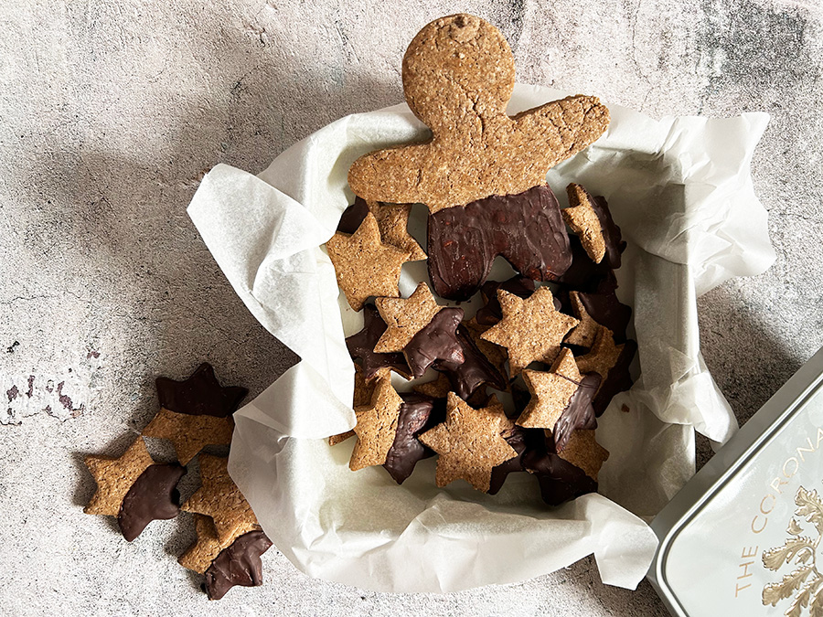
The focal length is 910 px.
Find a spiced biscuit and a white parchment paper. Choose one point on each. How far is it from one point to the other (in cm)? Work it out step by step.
Spiced biscuit: pixel (471, 123), depth ≈ 48.4 cm
White parchment paper: pixel (463, 524), depth ≈ 50.9 cm
Offset across the image ≈ 22.0 cm
Depth offset = 50.9 - 48.4 = 2.5 cm
Distance = sqrt(offset across the image^2 + depth offset^2) = sqrt(22.0^2 + 2.5^2) = 22.1 cm
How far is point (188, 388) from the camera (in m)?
0.539
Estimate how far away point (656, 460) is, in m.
0.534
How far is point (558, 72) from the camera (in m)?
0.567
